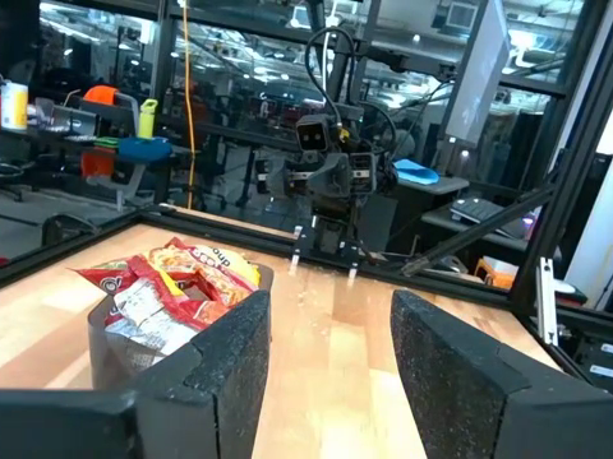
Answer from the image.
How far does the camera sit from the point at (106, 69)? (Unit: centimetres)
345.2
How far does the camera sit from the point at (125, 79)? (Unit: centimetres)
346.6
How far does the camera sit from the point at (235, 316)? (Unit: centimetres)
8.6
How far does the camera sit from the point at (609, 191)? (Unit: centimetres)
302.8
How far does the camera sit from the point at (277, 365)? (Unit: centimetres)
44.0
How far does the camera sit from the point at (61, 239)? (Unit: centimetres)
62.9
